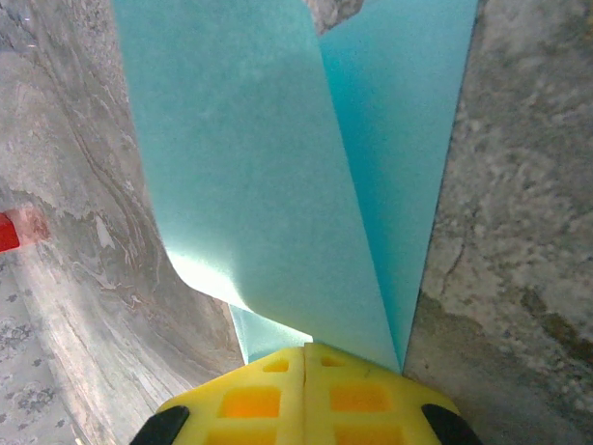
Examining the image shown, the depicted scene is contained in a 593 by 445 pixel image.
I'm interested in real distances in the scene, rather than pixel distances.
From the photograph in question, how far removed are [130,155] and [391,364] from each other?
115 millimetres

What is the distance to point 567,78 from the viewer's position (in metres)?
0.043

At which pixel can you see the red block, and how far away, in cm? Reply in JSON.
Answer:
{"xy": [3, 231], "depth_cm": 42.0}

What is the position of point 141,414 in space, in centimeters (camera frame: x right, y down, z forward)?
(-10.3, 12.8, 25.0)

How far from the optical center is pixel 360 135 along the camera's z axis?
0.066 metres

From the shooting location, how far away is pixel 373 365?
78 millimetres

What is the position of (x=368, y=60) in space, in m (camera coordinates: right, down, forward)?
(0.012, -0.026, 0.061)

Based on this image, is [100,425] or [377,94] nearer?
[377,94]

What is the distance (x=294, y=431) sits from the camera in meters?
0.057

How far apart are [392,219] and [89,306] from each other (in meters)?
0.265

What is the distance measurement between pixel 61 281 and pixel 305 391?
1.040 ft

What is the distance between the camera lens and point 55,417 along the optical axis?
0.641m

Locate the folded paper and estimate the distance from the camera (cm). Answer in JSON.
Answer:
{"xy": [281, 163], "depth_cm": 7.6}

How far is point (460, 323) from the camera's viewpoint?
6.2 cm

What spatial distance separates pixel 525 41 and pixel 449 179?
0.065 ft

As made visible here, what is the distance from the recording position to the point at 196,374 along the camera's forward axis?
0.511 feet

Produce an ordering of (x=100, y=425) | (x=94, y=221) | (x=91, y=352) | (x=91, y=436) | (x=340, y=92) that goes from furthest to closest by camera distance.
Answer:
1. (x=91, y=436)
2. (x=100, y=425)
3. (x=91, y=352)
4. (x=94, y=221)
5. (x=340, y=92)

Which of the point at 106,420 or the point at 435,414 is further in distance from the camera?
the point at 106,420

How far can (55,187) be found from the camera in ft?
0.772
